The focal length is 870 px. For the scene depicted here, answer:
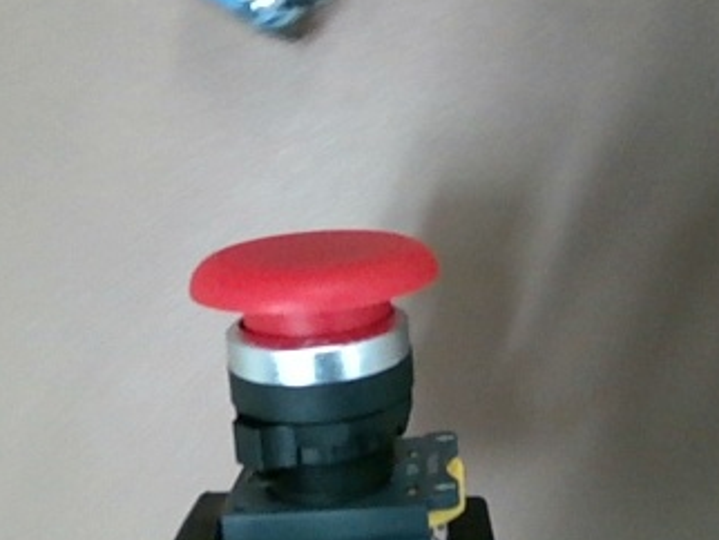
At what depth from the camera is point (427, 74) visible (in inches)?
8.54

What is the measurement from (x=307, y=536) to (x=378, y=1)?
0.138 meters

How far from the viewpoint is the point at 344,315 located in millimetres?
128

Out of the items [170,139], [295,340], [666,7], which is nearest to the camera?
[295,340]

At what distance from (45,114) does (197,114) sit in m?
0.042

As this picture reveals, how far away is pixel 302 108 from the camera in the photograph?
223 mm

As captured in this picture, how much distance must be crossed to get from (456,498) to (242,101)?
0.127 m

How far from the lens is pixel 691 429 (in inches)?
8.55

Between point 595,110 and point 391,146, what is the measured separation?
0.170 feet

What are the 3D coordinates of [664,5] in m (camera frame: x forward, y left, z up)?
(0.207, -0.075, 0.065)

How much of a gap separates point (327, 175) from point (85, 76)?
0.230 ft

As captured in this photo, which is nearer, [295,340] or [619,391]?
[295,340]

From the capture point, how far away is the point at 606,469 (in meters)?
0.222

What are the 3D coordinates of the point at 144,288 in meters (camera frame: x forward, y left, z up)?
(0.234, 0.057, -0.005)

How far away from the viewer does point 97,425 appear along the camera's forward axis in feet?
0.789

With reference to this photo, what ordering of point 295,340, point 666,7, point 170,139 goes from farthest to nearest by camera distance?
point 170,139 → point 666,7 → point 295,340

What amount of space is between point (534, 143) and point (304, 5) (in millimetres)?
66

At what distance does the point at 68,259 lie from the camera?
0.776 feet

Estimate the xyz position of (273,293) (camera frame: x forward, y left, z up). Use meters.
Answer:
(0.124, 0.012, -0.003)

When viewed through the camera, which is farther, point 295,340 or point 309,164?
point 309,164

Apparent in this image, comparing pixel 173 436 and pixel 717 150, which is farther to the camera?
pixel 173 436

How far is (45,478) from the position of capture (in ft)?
0.803

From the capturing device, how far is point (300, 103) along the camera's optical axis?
22.3cm
